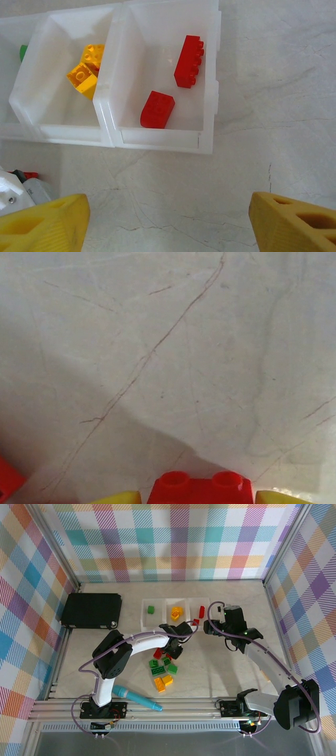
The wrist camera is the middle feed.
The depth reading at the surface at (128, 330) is four inches.
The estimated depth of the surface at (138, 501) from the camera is three inches.
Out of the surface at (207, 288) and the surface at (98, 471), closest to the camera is the surface at (207, 288).
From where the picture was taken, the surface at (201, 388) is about four inches away.
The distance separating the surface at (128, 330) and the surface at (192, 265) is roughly one inch.
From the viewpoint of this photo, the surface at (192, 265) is three inches away.
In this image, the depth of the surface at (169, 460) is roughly four inches.
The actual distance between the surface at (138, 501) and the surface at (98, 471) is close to one inch.
